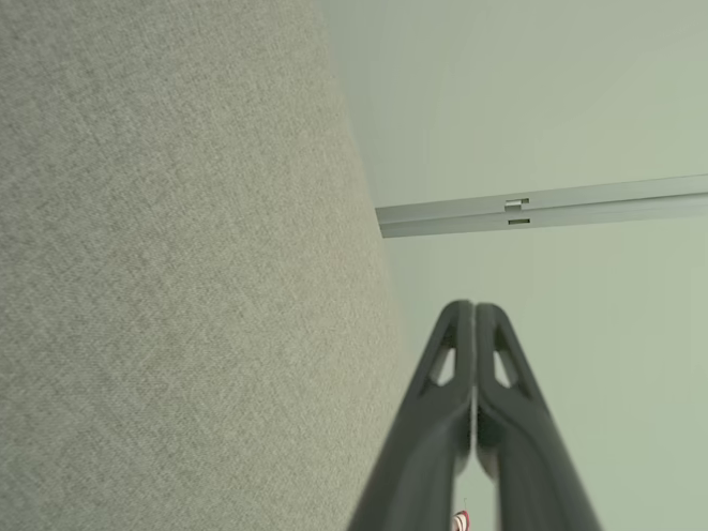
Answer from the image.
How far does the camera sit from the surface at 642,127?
24.9 in.
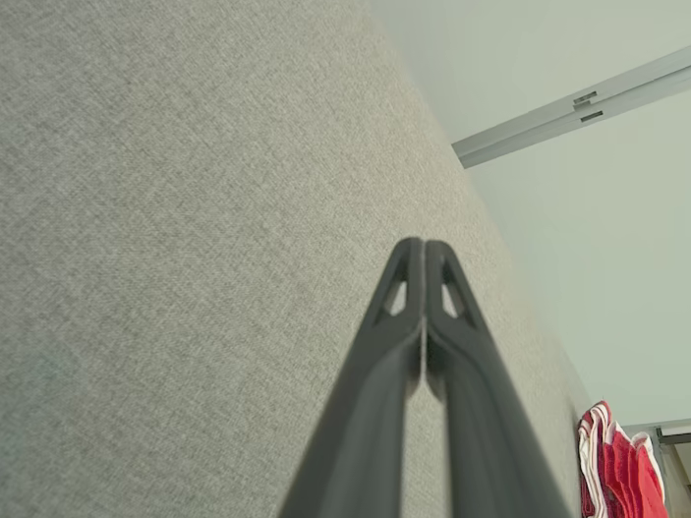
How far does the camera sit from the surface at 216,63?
8.3 in.
